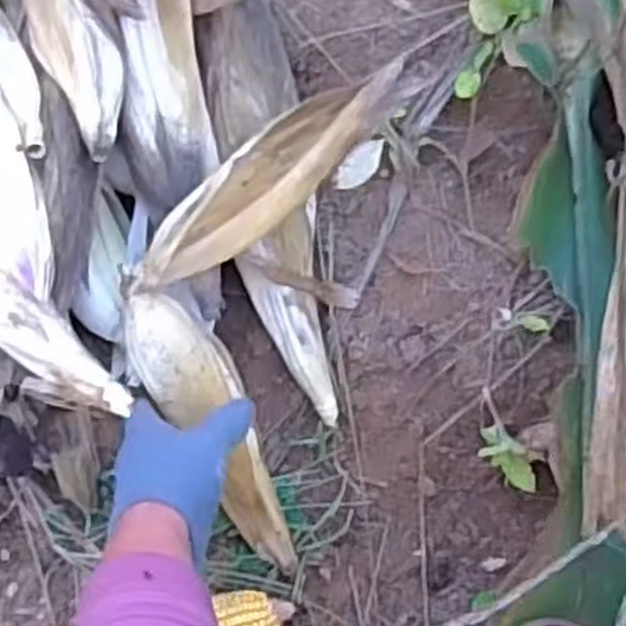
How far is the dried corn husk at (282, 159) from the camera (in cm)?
52.0
